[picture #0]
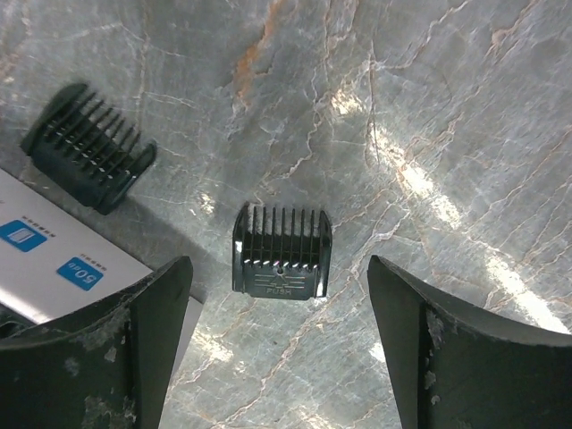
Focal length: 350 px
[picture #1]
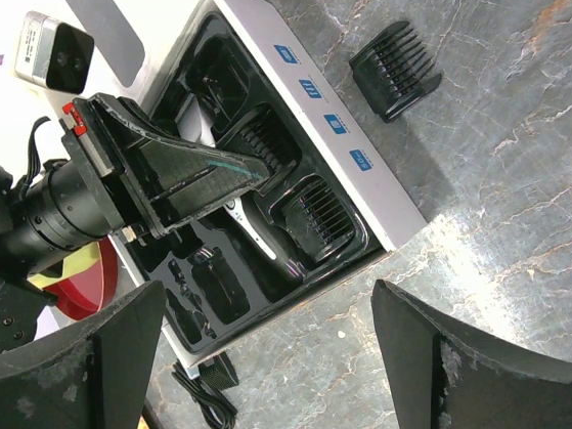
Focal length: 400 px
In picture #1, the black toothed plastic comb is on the right.
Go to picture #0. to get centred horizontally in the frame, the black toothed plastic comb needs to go right.
